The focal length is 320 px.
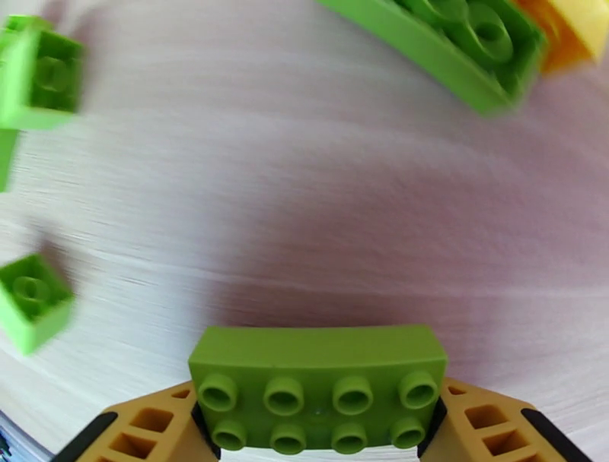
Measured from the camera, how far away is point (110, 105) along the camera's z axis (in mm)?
84

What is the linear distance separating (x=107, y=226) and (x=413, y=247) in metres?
0.101

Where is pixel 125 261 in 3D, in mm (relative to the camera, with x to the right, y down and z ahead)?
(-65, 7, 95)

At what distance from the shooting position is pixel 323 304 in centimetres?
9.6

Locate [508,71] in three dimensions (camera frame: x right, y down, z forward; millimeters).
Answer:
(50, -43, 61)

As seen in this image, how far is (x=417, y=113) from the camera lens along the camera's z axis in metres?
0.084

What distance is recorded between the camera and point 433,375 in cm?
6.7

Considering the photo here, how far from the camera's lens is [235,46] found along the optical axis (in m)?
0.081

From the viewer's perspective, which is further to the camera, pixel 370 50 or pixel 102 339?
pixel 102 339

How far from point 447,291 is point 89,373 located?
0.499ft

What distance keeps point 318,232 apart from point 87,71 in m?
0.106

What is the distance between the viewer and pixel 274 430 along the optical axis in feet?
0.227

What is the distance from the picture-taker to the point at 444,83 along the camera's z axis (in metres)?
0.076

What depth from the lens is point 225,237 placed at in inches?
3.64

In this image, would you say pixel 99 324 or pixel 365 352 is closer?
pixel 365 352

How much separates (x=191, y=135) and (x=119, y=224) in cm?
3.9
